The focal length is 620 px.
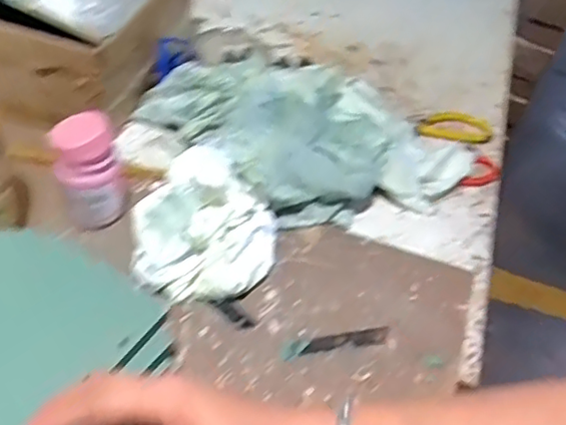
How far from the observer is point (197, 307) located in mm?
546

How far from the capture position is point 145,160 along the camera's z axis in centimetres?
70.9

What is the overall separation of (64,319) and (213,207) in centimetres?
17.0

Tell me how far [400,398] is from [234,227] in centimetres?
21.0

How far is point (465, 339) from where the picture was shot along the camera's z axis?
0.574 m

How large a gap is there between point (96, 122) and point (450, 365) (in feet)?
1.241

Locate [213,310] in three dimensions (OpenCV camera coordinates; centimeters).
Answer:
(-6.1, 8.7, 55.2)

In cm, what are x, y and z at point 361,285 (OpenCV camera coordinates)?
(7.4, 6.9, 59.5)

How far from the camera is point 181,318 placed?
53.8 cm

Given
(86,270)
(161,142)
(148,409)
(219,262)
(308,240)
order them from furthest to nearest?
(161,142) → (308,240) → (219,262) → (86,270) → (148,409)

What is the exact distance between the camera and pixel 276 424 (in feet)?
1.031

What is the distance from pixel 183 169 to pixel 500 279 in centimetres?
147.8

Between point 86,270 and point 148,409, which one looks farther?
point 86,270

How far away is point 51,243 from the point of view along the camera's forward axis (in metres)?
0.504

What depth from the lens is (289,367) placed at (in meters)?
0.517

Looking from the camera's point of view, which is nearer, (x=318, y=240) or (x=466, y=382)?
(x=466, y=382)

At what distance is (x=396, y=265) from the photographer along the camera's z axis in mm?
609

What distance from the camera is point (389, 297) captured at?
0.583m

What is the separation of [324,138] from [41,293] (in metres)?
0.332

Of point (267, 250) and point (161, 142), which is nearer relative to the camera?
point (267, 250)

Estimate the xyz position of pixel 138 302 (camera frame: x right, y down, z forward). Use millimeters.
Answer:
(-118, 73, 508)

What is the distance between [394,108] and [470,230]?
223mm

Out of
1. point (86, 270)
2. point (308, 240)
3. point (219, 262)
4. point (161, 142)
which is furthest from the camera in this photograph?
point (161, 142)
